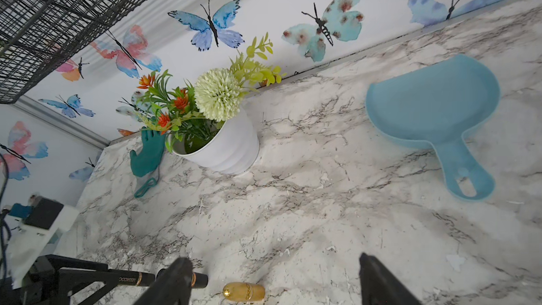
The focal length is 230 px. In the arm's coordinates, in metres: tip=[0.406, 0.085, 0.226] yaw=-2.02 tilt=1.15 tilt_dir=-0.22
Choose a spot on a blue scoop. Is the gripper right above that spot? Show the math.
Blue scoop: pixel (431, 104)
Where the gripper would land: (360, 301)
Error right in the image ≈ 0.138 m
Error up in the image ≈ 0.201 m
Image right, in the arm's axes = (cos(yaw), sin(yaw)) = (cos(-2.02), sin(-2.02)) = (-0.434, -0.901)
Image up, in the arm's axes = (-sin(yaw), cos(yaw)) = (0.901, -0.434)
Move = error right * image right + error up * image up = 0.138 * (-0.434, -0.901) + 0.201 * (0.901, -0.434) = (0.121, -0.212) m
New position = tip + move = (0.406, 0.085) + (0.121, -0.212) = (0.527, -0.127) m
Length of the move = sqrt(0.121^2 + (-0.212)^2) = 0.244 m
Lined up (within 0.02 m)? 0.244 >= 0.02, so no
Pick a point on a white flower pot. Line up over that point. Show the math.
White flower pot: pixel (229, 154)
Where the gripper would land: (360, 301)
Error right in the image ≈ -0.144 m
Error up in the image ≈ 0.178 m
Image right, in the arm's axes = (cos(yaw), sin(yaw)) = (cos(-2.02), sin(-2.02)) = (-0.434, -0.901)
Image up, in the arm's axes = (-sin(yaw), cos(yaw)) = (0.901, -0.434)
Move = error right * image right + error up * image up = -0.144 * (-0.434, -0.901) + 0.178 * (0.901, -0.434) = (0.223, 0.052) m
New position = tip + move = (0.406, 0.085) + (0.223, 0.052) = (0.629, 0.137) m
Length of the move = sqrt(0.223^2 + 0.052^2) = 0.229 m
Lined up already (within 0.02 m)? 0.229 >= 0.02, so no
